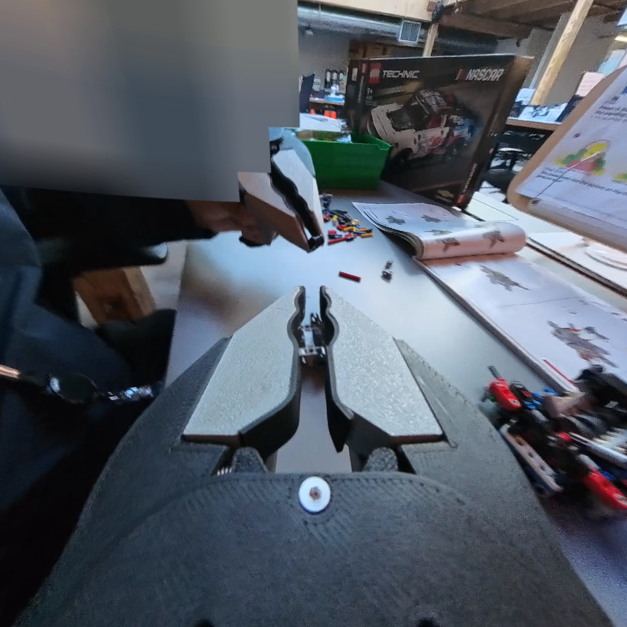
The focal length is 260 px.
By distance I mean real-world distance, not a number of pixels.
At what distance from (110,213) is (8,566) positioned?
1.023 ft

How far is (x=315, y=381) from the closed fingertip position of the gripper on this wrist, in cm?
10.2

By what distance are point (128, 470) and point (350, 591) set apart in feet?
0.163

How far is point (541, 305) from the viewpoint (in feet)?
1.069

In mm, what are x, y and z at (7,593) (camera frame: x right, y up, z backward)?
(-180, -164, -155)

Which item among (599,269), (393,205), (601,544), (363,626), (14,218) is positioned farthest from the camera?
(393,205)

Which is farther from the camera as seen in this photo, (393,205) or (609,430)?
(393,205)

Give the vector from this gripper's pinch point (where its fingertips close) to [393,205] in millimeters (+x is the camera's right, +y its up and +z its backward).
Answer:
(184, 234, -450)

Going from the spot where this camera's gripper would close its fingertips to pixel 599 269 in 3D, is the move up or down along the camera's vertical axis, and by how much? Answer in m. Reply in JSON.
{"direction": "up", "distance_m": 0.055}

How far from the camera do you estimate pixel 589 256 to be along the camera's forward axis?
1.492ft

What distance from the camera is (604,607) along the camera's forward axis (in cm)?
13.2

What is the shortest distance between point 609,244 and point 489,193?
2.657 metres

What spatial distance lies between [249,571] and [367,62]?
0.977 m

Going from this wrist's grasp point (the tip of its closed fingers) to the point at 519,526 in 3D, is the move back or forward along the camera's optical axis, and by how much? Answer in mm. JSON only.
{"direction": "back", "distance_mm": 104}

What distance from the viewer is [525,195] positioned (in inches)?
17.87

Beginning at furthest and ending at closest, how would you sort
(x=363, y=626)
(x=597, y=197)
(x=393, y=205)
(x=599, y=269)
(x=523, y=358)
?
(x=393, y=205) → (x=599, y=269) → (x=597, y=197) → (x=523, y=358) → (x=363, y=626)

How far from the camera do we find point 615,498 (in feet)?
0.473

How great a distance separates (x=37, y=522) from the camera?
16.5 cm

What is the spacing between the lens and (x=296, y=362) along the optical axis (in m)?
0.086

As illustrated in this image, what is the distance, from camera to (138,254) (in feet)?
1.241

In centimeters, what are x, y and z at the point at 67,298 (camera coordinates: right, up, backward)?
(-37.9, 2.3, -40.6)

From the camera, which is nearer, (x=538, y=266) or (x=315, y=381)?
(x=315, y=381)

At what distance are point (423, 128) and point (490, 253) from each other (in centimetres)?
40.7

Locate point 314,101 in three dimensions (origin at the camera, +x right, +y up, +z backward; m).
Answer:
(0.021, 3.926, -4.870)

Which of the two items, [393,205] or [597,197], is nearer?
[597,197]

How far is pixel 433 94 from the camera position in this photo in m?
0.590

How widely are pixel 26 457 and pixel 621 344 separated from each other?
523 millimetres
